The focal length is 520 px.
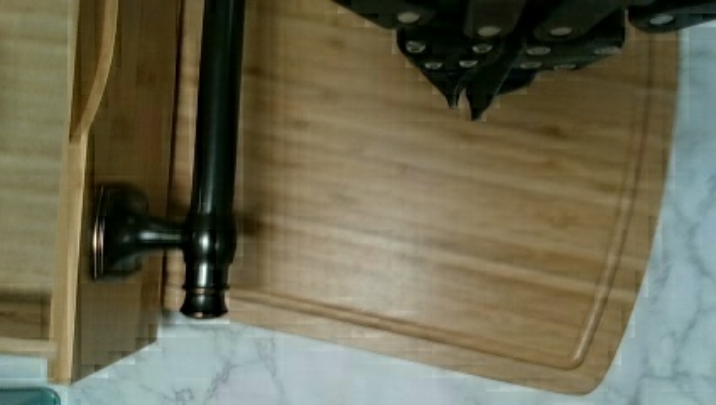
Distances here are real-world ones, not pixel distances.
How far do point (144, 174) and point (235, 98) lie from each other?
7.8 centimetres

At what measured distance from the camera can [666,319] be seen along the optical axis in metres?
0.338

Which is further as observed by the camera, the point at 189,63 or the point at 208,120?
the point at 189,63

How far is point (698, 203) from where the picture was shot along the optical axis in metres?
0.339

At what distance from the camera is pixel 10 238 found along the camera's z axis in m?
0.346

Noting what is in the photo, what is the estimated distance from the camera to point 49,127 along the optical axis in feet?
1.147

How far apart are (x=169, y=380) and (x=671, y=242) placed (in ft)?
1.142

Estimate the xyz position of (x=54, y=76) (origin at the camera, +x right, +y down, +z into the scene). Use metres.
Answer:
(-0.209, -0.081, 0.351)

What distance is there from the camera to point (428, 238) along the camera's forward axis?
1.111ft

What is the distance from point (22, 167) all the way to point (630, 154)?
0.399 meters

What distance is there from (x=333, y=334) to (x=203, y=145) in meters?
0.148

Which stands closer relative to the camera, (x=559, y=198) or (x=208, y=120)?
(x=208, y=120)

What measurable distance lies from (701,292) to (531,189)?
0.129m

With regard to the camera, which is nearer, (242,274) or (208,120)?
(208,120)

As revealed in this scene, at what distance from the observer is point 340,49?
345 millimetres

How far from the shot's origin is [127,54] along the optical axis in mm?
284

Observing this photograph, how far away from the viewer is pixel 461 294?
336 mm

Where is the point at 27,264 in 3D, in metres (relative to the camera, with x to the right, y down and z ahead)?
(-0.223, 0.044, 0.345)

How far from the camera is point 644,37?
33.6 centimetres

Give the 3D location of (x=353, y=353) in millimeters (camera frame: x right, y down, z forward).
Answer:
(-8, 106, 352)

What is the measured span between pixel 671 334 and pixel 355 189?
0.225 m
